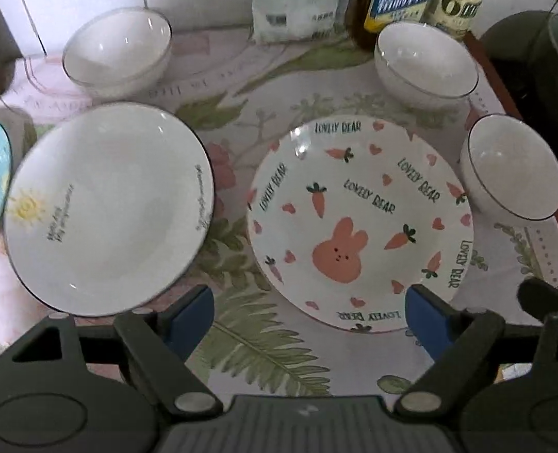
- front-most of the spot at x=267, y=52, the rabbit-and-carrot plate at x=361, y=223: the rabbit-and-carrot plate at x=361, y=223
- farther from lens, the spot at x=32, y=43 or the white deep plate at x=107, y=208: the spot at x=32, y=43
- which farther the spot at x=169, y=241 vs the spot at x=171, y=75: the spot at x=171, y=75
